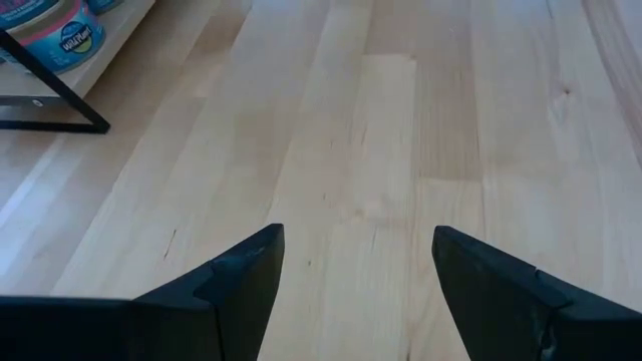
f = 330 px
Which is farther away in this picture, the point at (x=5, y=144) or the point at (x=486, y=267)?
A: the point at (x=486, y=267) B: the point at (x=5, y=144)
B
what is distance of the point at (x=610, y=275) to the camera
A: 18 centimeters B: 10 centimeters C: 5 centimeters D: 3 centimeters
A
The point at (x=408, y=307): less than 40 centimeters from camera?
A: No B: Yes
B
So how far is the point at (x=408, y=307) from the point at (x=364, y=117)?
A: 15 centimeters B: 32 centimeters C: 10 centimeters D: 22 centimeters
A
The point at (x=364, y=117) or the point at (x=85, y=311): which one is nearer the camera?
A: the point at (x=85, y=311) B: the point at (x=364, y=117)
A
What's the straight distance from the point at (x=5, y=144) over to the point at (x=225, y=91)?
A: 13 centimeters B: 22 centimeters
B
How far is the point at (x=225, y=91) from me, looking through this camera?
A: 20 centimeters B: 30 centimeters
B
